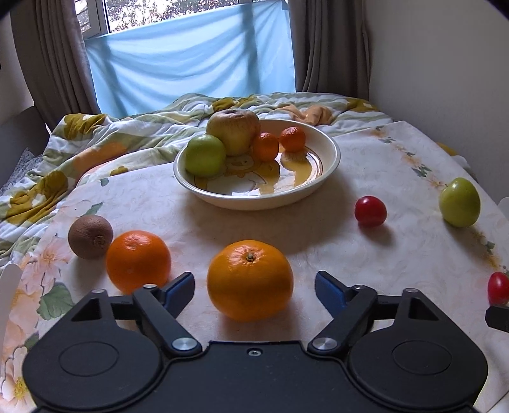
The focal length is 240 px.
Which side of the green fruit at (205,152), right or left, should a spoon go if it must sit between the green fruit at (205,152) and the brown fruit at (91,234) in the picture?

Left

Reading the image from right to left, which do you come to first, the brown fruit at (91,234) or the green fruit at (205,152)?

The green fruit

